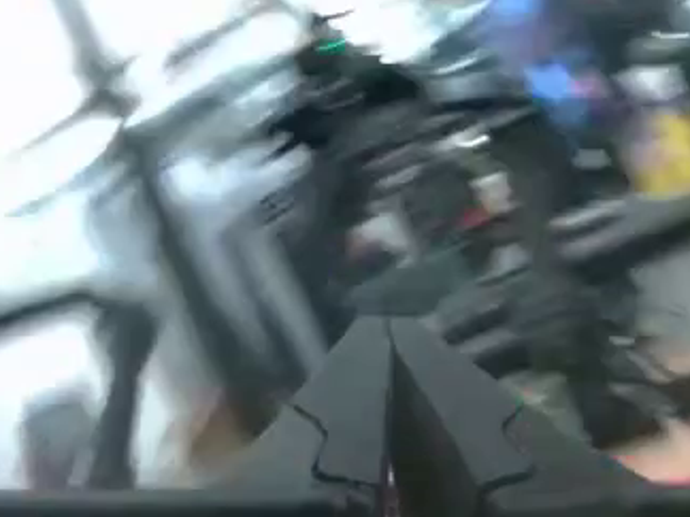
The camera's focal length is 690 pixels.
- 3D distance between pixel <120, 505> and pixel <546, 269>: 75.9 cm
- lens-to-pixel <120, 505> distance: 3.5 cm
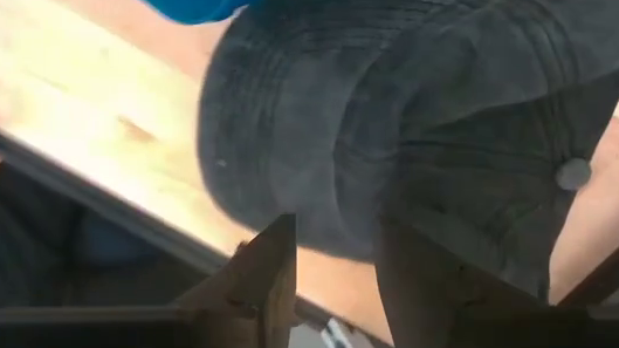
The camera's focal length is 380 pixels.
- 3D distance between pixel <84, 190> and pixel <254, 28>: 18.1 cm
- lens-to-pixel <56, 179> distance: 27.6 cm
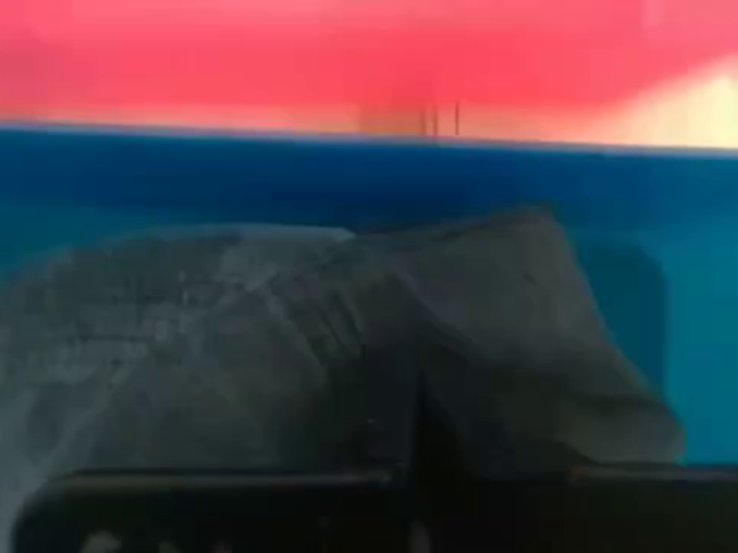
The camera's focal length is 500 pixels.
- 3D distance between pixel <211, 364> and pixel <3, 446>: 5.8 cm
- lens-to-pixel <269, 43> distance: 15.5 cm
